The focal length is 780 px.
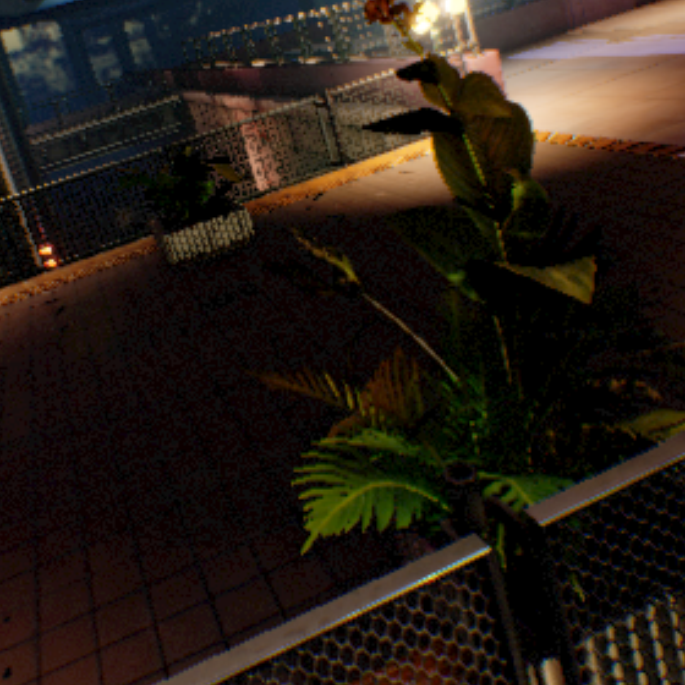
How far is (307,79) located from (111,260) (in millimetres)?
10666

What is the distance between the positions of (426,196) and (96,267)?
438cm

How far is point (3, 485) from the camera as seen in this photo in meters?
5.57

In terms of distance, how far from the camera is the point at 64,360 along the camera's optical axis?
741 centimetres

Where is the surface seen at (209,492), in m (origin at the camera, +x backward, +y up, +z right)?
(-4.93, -0.87, -0.83)

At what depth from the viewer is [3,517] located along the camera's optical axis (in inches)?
205

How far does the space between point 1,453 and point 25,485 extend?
0.67m

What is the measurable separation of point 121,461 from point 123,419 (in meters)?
0.60

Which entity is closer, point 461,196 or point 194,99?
point 461,196

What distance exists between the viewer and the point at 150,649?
392 cm

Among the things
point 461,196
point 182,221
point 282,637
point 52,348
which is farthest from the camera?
point 182,221

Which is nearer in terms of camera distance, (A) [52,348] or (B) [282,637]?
(B) [282,637]

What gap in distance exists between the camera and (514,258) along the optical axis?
352 centimetres

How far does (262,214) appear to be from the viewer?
1048 cm

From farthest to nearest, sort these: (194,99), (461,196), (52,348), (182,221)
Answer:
(194,99) → (182,221) → (52,348) → (461,196)

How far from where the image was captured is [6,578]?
15.2ft

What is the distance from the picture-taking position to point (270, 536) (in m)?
4.44

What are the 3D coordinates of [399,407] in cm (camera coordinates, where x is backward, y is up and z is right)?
(-348, -24, 22)

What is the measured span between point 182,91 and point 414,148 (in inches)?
952

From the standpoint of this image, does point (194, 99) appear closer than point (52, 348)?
No

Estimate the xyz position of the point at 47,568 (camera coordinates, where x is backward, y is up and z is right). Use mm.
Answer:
(-4621, -1253, -1703)

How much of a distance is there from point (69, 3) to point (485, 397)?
58.3m

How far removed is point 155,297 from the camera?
8.44 m
